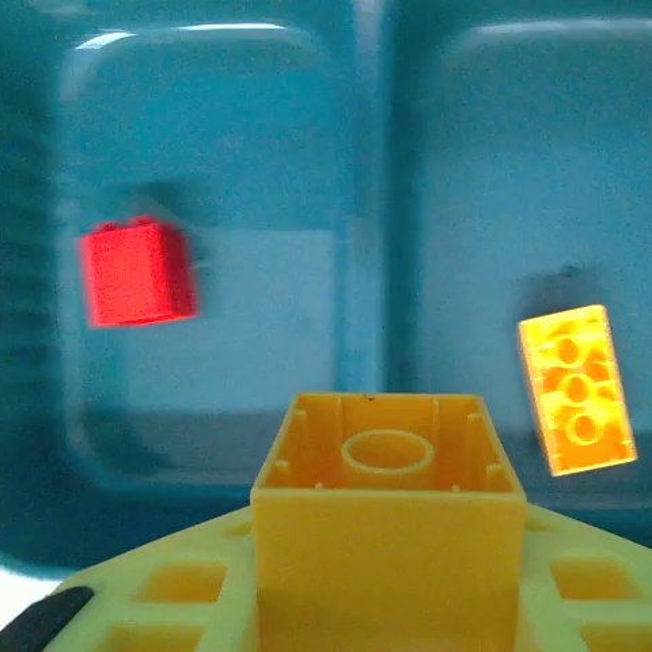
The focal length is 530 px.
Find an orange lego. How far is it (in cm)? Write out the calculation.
Position in the image: (567, 347)
Edge pixels: (559, 312), (593, 469)
Size in the image = √((593 − 559)² + (469 − 312)²) = 161 px
Real size ≈ 6.4 cm
Depth = focal length × real size ÷ size in the image = 530 × 6.4 ÷ 161 = 21.1 cm
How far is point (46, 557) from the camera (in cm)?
19.6
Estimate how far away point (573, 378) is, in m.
0.21
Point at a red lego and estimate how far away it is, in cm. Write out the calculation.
Position in the image: (137, 275)
Edge pixels: (84, 279), (189, 263)
Size in the image = √((189 − 84)² + (279 − 263)²) = 106 px
Real size ≈ 4.3 cm
Depth = focal length × real size ÷ size in the image = 530 × 4.3 ÷ 106 = 21.5 cm
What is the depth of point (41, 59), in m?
0.24
